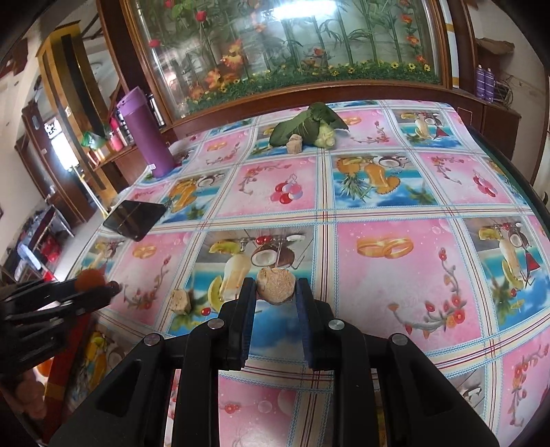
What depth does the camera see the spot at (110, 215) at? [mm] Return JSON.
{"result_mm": 347}
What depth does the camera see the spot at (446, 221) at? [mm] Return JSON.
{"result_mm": 165}
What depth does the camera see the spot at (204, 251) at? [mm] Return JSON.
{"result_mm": 223}
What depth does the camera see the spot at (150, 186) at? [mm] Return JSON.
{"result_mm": 417}
